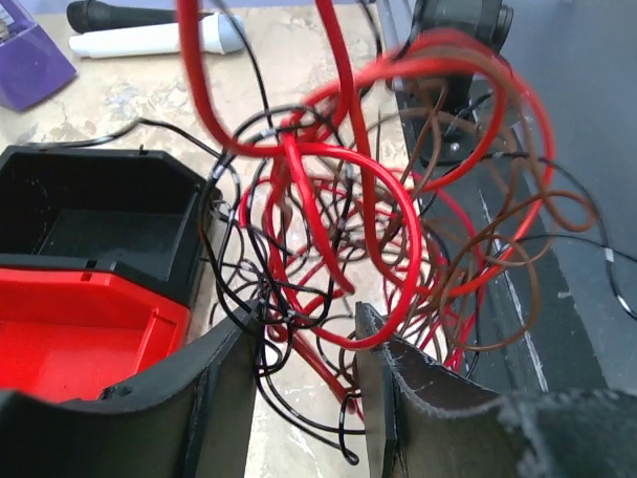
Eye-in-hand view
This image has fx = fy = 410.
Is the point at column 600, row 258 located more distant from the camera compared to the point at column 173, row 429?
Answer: Yes
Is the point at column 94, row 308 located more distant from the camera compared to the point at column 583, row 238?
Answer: No
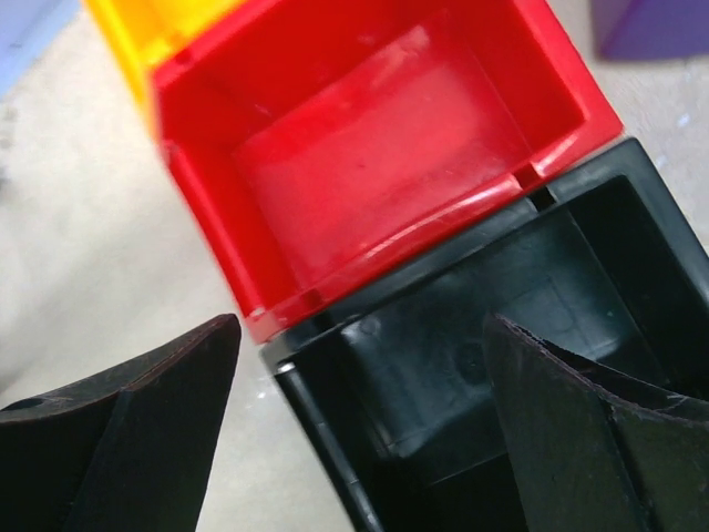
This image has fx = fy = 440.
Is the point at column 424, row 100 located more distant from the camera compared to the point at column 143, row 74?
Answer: Yes
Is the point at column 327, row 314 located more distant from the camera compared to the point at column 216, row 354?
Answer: Yes
